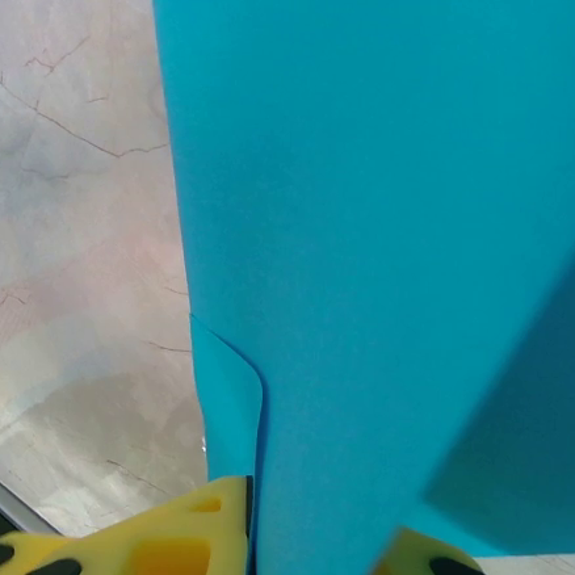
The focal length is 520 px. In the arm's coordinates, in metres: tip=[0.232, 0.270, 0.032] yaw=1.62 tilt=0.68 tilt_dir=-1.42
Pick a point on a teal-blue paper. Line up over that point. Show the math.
Teal-blue paper: at (425, 192)
Where the gripper would land: (318, 435)
Error right in the picture ≈ 0.016 m
Error up in the picture ≈ 0.055 m
Picture right, in the arm's axes = (cos(yaw), sin(yaw)) = (cos(1.62), sin(1.62)) = (-0.049, 0.999)
Picture up, in the arm's axes = (-sin(yaw), cos(yaw)) = (-0.999, -0.049)
Move = error right × picture right + error up × picture up = 0.016 × (-0.049, 0.999) + 0.055 × (-0.999, -0.049) = (-0.056, 0.013) m
New position = tip + move = (0.232, 0.270) + (-0.056, 0.013) = (0.176, 0.283) m
Length of the move = √((-0.056)² + 0.013²) = 0.057 m
Lined up before moving (within 0.02 m)? 0.057 ≥ 0.02, so no
